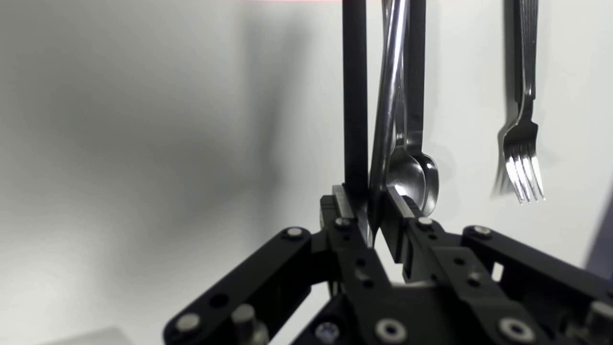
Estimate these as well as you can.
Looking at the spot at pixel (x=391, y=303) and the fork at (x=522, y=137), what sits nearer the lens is the spot at pixel (x=391, y=303).
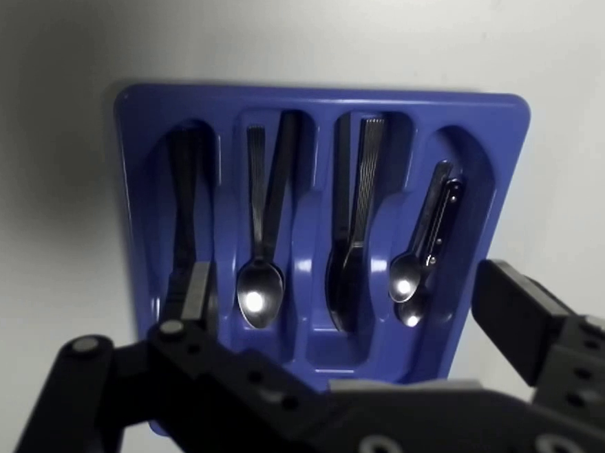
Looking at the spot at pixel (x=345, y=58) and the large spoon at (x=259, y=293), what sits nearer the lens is the spot at pixel (x=345, y=58).
